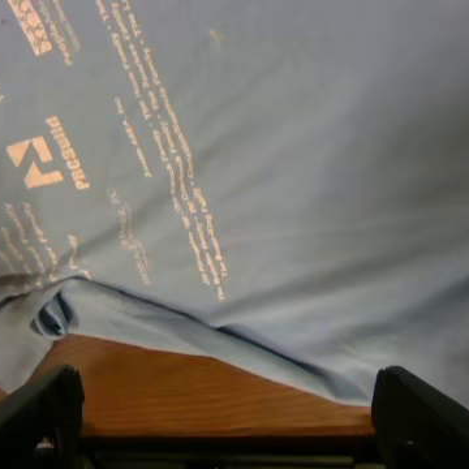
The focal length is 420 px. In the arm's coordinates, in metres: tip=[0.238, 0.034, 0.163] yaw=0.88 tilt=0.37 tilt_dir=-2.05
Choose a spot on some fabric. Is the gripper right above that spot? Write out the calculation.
Fabric: pixel (304, 189)
Where the gripper would land: (339, 154)
Error right in the picture ~ -0.019 m
Error up in the picture ~ -0.025 m
Picture right, in the arm's axes = (cos(yaw), sin(yaw)) = (cos(0.88), sin(0.88)) = (0.637, 0.771)
Picture up, in the arm's axes = (-sin(yaw), cos(yaw)) = (-0.771, 0.637)
Move = error right * picture right + error up * picture up = -0.019 * (0.637, 0.771) + (-0.025) * (-0.771, 0.637) = (0.007, -0.031) m
Target = tip + move = (0.238, 0.034) + (0.007, -0.031) = (0.245, 0.003) m
Length of the move = sqrt(0.007**2 + (-0.031)**2) = 0.032 m
Lined up (within 0.02 m)? 0.032 >= 0.02, so no
